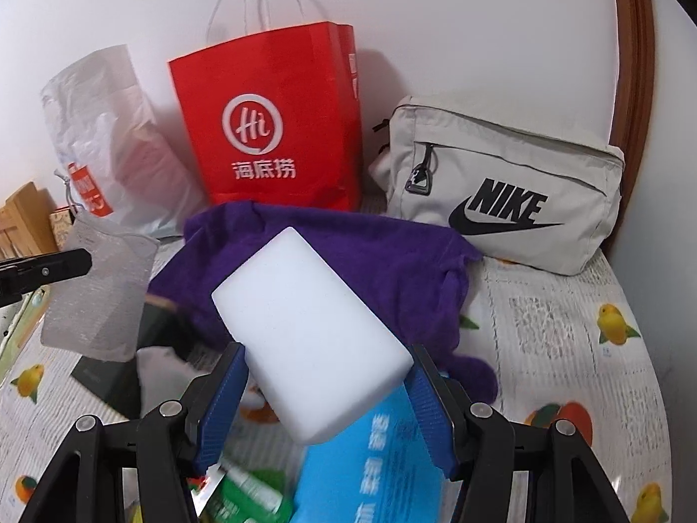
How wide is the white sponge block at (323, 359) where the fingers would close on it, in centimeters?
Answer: approximately 4.8 centimetres
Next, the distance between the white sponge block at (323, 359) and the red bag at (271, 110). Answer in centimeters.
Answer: approximately 32.5 centimetres
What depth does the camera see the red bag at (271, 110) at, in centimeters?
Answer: approximately 32.9 centimetres
